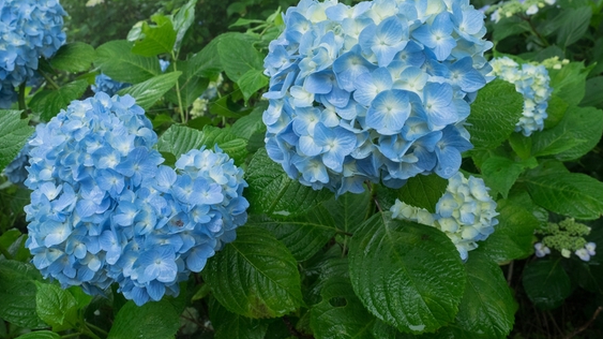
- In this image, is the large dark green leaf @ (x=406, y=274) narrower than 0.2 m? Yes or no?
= Yes.
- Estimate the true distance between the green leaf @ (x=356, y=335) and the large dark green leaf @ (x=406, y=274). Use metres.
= 0.091
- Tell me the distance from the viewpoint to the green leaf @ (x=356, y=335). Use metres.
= 0.438
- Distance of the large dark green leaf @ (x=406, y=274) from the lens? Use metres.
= 0.384
